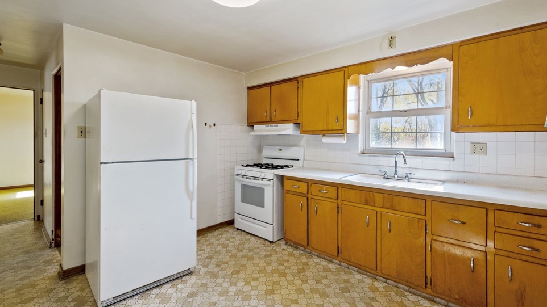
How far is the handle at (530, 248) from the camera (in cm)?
155.1
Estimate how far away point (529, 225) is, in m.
1.541
